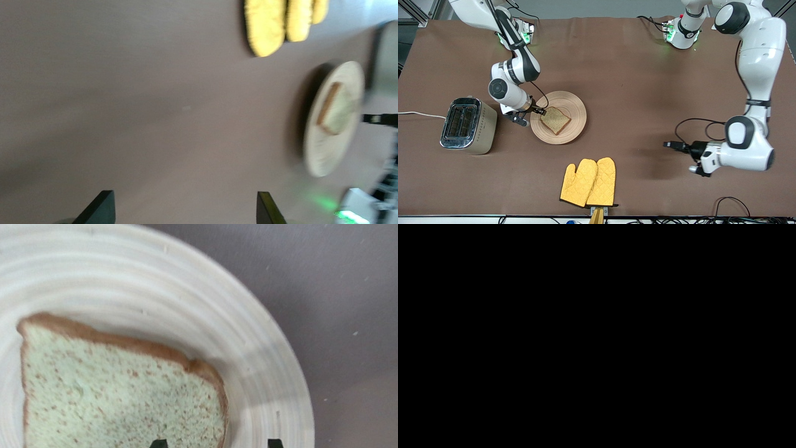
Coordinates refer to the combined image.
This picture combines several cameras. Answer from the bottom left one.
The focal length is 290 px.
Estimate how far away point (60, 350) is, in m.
0.183
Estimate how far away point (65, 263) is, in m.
0.172
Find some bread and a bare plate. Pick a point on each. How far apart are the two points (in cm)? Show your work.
Bread: at (115, 399), depth: about 19.3 cm
Bare plate: at (257, 355), depth: about 17.9 cm
Difference in the image plane: about 9.8 cm
Depth difference = 19.3 - 17.9 = 1.4 cm
Total distance = sqrt(difference in the image plane^2 + depth difference^2) = sqrt(9.8^2 + 1.4^2) = 9.9 cm
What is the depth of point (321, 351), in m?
0.213
